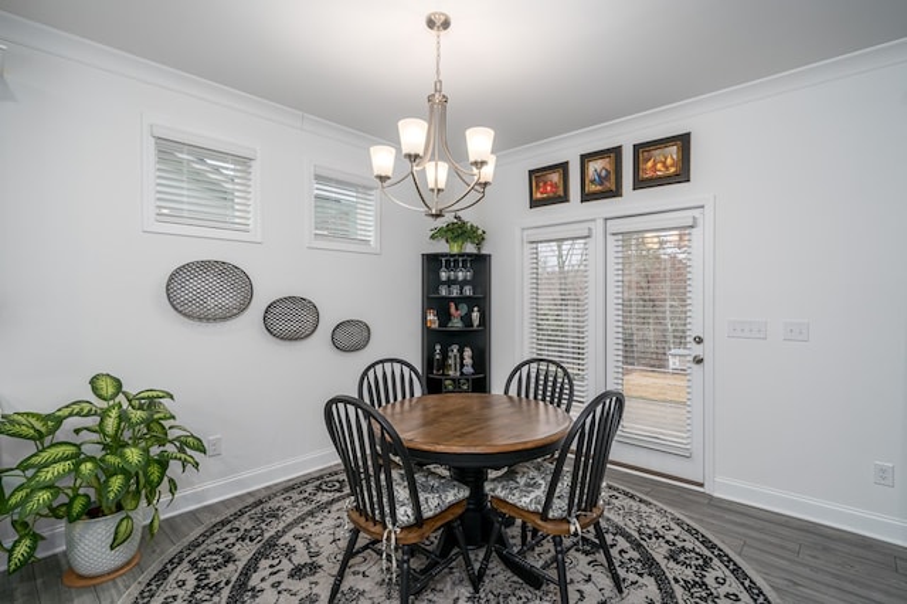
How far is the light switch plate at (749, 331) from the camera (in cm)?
299.0
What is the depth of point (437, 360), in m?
4.262
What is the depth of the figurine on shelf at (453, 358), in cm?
423.0
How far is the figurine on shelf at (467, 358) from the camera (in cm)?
423.4
